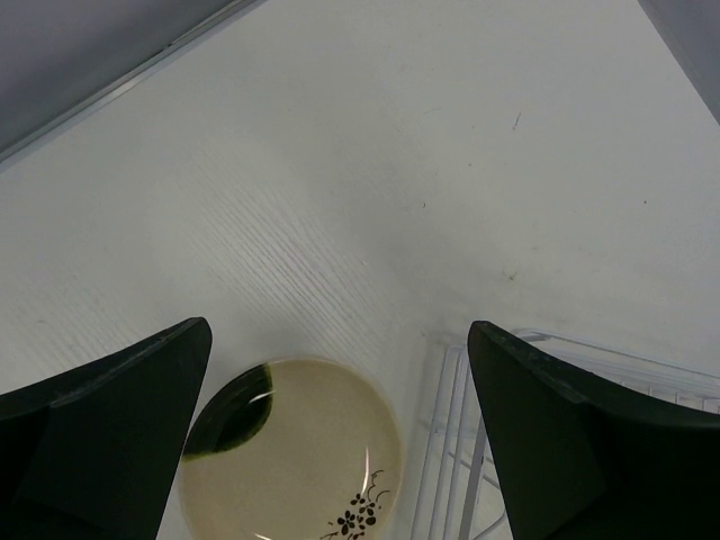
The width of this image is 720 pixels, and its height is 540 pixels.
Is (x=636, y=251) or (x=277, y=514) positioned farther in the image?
(x=636, y=251)

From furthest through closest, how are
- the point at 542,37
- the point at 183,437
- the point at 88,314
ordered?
the point at 542,37 > the point at 88,314 > the point at 183,437

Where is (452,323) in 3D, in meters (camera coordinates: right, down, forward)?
(0.076, 0.036, 0.345)

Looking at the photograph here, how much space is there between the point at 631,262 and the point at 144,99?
16.55 inches

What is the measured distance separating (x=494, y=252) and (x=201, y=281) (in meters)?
0.228

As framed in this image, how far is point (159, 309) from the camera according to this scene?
0.293 metres

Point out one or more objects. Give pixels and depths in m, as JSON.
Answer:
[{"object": "table", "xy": [336, 168], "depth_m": 0.331}]

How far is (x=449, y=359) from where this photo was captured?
1.124 ft

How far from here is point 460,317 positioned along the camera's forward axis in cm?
34.7

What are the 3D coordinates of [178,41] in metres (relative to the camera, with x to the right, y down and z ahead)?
(-0.128, -0.170, 0.313)

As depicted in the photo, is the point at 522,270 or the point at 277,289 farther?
the point at 522,270

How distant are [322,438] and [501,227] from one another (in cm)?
21.7

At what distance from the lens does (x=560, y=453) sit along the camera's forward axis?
84mm

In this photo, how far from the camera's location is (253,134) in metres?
0.318

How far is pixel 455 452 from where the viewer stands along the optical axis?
13.28 inches

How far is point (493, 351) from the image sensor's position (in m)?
0.124

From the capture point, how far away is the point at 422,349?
0.337 meters

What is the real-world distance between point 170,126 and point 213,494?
25.1 centimetres
